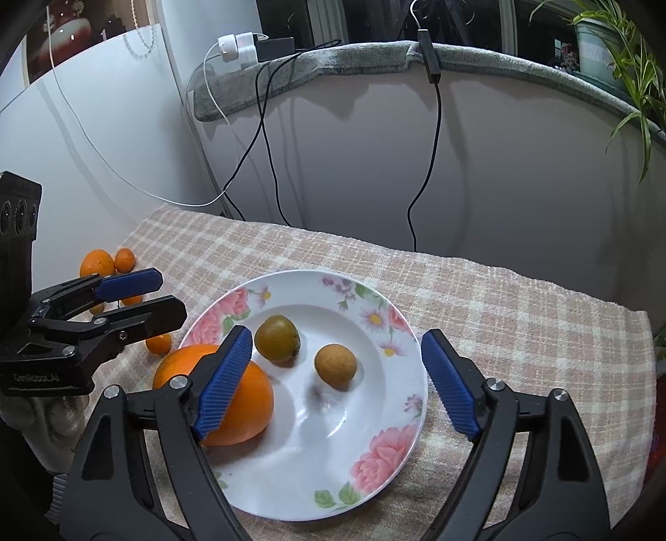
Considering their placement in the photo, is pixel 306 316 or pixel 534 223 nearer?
pixel 306 316

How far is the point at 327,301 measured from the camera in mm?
192

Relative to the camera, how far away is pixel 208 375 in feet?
0.25

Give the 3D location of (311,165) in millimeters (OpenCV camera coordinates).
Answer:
(-40, -165, 412)

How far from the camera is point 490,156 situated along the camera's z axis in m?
0.27

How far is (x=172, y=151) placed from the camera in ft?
1.41

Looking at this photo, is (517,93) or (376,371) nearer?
(376,371)

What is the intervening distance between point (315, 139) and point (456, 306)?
318 mm

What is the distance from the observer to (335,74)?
0.26 meters

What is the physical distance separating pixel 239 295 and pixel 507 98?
353 millimetres

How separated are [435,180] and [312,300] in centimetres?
25.7

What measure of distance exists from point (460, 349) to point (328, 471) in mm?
127

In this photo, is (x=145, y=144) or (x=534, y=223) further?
(x=145, y=144)

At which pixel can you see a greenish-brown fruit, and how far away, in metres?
(277, 339), 0.167 metres

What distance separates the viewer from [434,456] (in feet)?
0.39

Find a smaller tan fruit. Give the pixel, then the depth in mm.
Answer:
(335, 365), 151 mm

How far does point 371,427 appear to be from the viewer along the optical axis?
130 millimetres

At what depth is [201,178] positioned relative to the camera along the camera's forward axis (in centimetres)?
52.5

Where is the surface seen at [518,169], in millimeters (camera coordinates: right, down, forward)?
(239, -122, 256)
